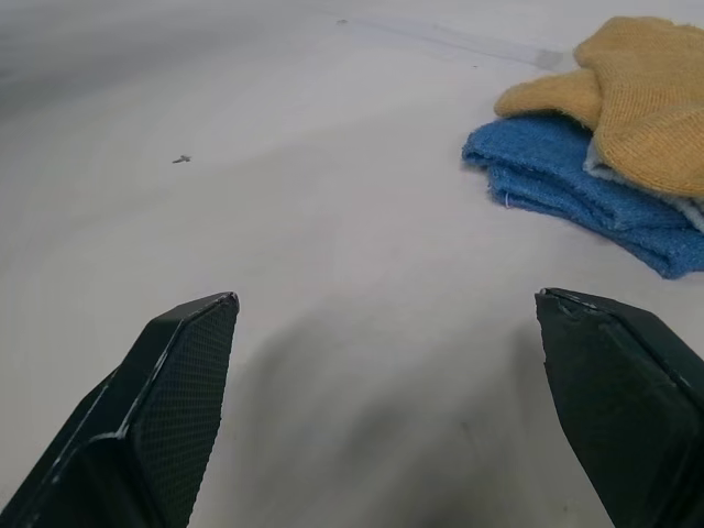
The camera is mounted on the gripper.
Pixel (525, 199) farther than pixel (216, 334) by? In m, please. approximately 0.089 m
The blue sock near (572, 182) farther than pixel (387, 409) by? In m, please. approximately 0.038 m
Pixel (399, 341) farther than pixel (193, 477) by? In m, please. approximately 0.069 m
